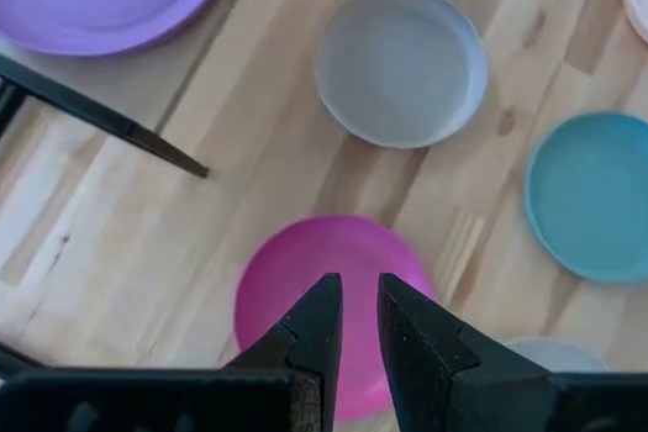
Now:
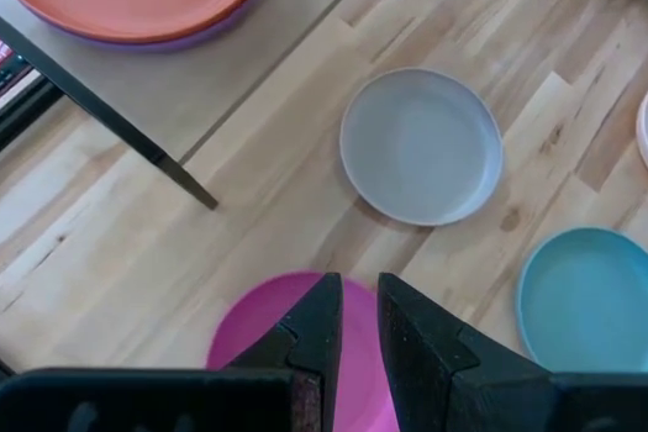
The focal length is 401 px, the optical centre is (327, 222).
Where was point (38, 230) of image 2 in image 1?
[42, 235]
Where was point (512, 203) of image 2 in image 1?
[505, 105]
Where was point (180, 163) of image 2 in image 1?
[156, 132]
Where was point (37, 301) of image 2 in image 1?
[60, 302]
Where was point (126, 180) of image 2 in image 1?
[114, 168]
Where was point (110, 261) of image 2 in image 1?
[118, 249]
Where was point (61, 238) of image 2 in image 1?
[65, 239]
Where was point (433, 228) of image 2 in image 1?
[429, 148]
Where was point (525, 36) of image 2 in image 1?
out of view
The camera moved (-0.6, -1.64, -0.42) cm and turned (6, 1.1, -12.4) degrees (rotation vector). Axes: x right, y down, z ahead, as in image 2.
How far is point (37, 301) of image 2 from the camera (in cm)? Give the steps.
Match in image 1: (60, 302)
Lens distortion: small
Without the rotation = (60, 302) rotated by (-6, -1.1, 12.4) degrees = (28, 285)
Parallax in y = 285 - 301 = -16 px
Pixels from centre = 285 - 222 = 63 px
Depth = (focal length * move down - pixels from centre * move ahead) / parallax = (401 * (-1.64) - 63 * (-0.42)) / (-16) = (-657.64 - (-26.46)) / (-16) = -631.18 / (-16) = 39.4 cm
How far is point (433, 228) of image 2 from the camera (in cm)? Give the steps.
Match in image 1: (429, 148)
Lens distortion: small
Without the rotation = (429, 148) rotated by (-6, -1.1, 12.4) degrees = (429, 213)
Parallax in y = 213 - 228 = -15 px
Pixels from centre = 213 - 222 = -9 px
Depth = (focal length * move down - pixels from centre * move ahead) / parallax = (401 * (-1.64) - (-9) * (-0.42)) / (-15) = (-657.64 - 3.78) / (-15) = -661.42 / (-15) = 44.1 cm
